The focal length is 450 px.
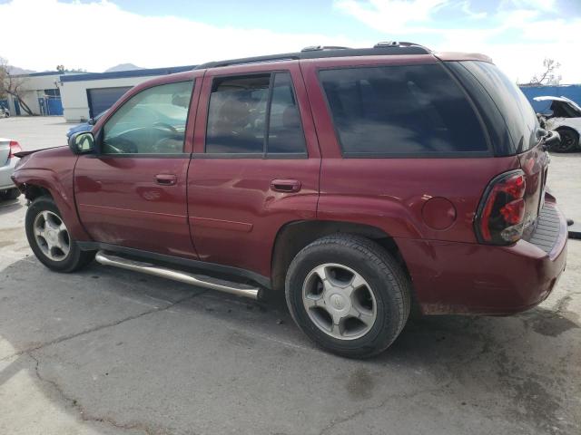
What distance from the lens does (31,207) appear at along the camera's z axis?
453 centimetres

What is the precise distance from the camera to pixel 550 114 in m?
12.9

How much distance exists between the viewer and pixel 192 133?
11.0 ft

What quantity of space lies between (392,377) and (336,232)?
94 cm

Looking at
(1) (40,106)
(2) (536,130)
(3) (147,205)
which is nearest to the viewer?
(2) (536,130)

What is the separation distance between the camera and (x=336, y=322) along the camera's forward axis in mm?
2885

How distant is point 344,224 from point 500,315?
1024 millimetres

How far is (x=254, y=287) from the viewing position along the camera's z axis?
3.18 m

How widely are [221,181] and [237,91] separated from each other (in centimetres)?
67

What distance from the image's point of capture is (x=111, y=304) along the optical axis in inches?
151

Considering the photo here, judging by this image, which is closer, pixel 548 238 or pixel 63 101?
pixel 548 238

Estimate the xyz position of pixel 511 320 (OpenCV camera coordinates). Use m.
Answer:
(1.63, 0.76, 3.33)

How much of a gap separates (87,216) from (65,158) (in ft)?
1.90

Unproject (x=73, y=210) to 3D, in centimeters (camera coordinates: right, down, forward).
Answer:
(-198, -6, 411)

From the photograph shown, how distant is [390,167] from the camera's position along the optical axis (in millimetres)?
2557

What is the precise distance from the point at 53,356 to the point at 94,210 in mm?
1350

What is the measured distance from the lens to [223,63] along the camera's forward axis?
3426mm

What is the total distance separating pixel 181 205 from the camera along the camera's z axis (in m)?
3.36

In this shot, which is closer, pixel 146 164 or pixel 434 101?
pixel 434 101

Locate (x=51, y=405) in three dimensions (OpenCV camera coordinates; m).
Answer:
(-1.35, 1.06, 2.54)

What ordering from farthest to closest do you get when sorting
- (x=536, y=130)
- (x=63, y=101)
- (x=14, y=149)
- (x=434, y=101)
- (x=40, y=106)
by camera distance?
(x=40, y=106) → (x=63, y=101) → (x=14, y=149) → (x=536, y=130) → (x=434, y=101)

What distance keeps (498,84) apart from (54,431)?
3156mm

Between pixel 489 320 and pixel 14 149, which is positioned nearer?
pixel 489 320
